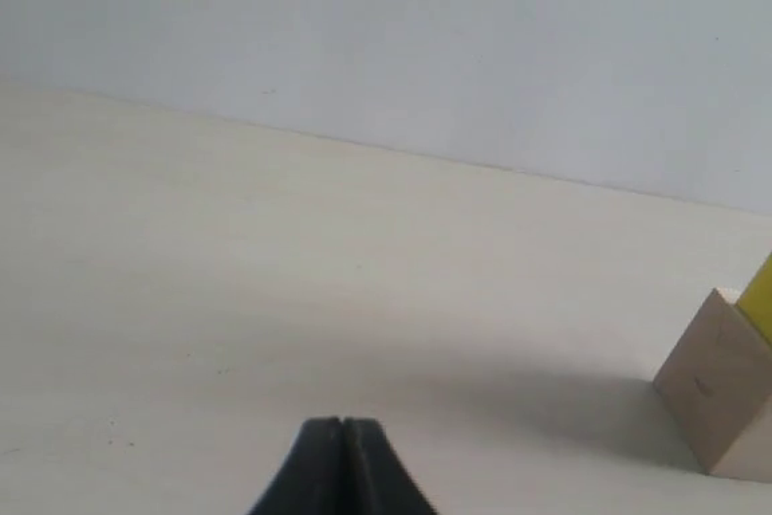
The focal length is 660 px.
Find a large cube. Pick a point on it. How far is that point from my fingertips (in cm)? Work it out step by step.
Where the fingertips would meet: pixel (349, 467), depth ≈ 12.0 cm
Large cube: pixel (724, 390), depth ≈ 37.9 cm
Ahead = object depth - fingertip depth = 37.9 - 12.0 = 25.9 cm
Right of the fingertips ≈ 21.7 cm
Down from the fingertips ≈ 2.4 cm
Distance = √(ahead² + right² + down²) = √(25.9² + 21.7² + 2.4²) = 33.9 cm
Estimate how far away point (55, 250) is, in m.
0.434
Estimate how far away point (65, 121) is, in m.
0.583
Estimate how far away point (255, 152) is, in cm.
61.0
